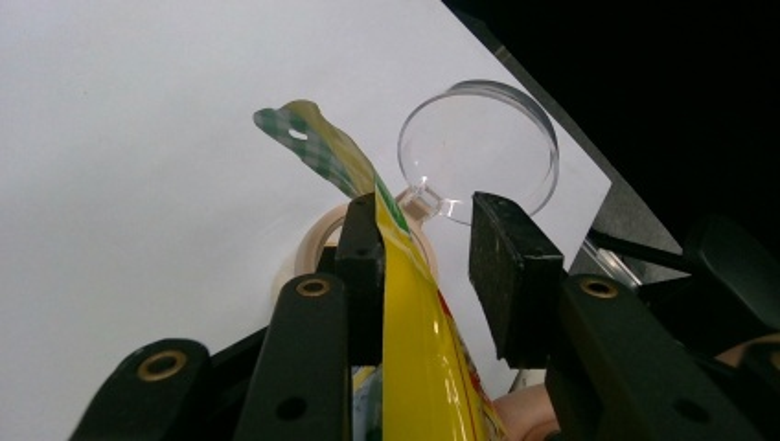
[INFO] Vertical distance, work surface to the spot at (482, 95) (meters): 0.172
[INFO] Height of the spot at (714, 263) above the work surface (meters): 0.095
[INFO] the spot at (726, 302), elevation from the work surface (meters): 0.088
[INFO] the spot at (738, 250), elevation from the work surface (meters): 0.098
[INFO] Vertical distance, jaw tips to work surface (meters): 0.197
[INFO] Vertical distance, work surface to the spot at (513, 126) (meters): 0.169
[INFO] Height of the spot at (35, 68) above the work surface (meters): 0.000
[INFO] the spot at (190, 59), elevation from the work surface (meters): 0.000
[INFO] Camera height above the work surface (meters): 0.290
